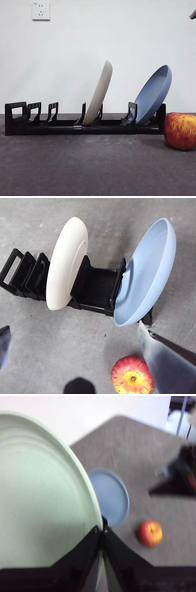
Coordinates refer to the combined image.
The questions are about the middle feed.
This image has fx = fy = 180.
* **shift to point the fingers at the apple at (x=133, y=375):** 9.2 cm right and 15.9 cm down
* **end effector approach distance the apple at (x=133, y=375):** 11.8 cm
